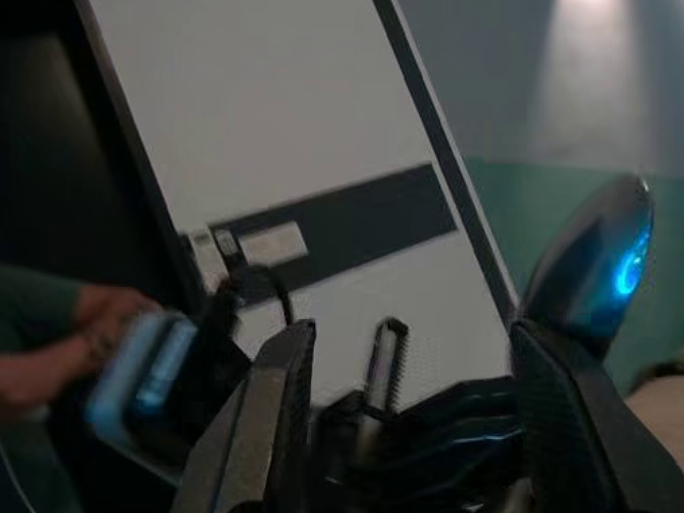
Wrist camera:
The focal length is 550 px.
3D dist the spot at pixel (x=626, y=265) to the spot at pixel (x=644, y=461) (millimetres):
44
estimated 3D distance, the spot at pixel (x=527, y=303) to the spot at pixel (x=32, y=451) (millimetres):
959
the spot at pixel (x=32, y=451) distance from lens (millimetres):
861
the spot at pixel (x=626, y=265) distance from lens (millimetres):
101
